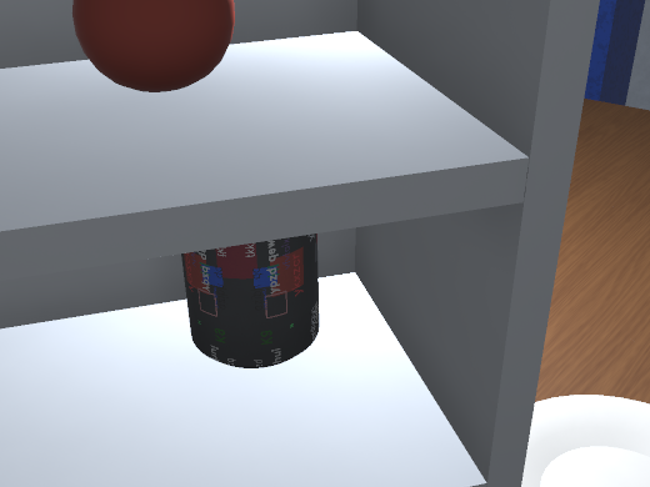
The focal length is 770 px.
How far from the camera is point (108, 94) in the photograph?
1.162ft

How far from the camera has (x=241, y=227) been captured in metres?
0.260

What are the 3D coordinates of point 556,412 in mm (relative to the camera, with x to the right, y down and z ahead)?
(188, 138, 639)

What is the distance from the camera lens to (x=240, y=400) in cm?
40.8

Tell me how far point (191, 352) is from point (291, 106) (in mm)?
178

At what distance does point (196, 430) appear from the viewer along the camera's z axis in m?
0.388

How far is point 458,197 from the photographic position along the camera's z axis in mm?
279

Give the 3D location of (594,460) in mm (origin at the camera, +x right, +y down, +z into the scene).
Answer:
(208, 168, 609)

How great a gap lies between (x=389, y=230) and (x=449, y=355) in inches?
3.53

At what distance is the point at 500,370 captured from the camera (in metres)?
0.326

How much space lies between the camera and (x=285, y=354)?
42.6cm

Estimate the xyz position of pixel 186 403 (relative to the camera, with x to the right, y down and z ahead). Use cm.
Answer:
(-7.4, 8.6, 40.5)

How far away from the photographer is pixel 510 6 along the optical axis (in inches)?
10.88

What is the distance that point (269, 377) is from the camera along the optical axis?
424mm
